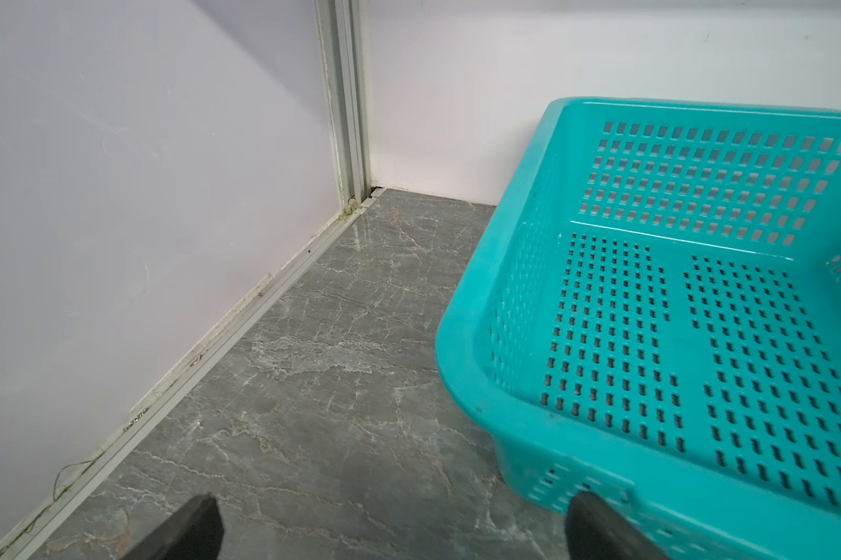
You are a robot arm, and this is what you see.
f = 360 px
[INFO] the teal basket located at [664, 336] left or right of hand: right
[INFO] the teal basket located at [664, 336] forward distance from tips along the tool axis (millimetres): 157
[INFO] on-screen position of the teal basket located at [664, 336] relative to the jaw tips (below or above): above
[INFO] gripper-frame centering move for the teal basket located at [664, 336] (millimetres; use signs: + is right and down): 201, 41
